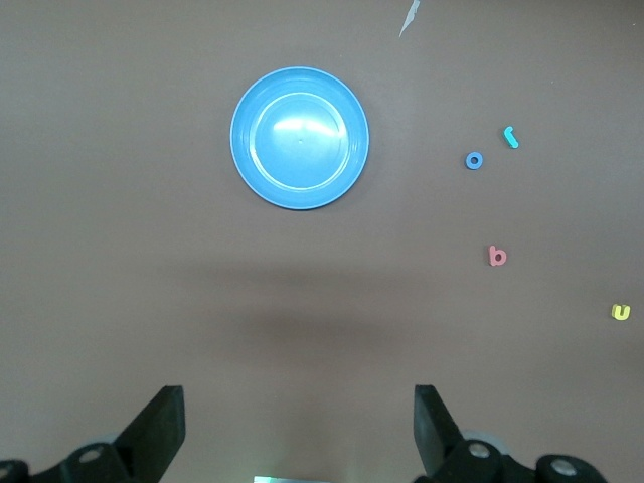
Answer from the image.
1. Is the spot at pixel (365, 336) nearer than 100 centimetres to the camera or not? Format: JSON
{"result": true}
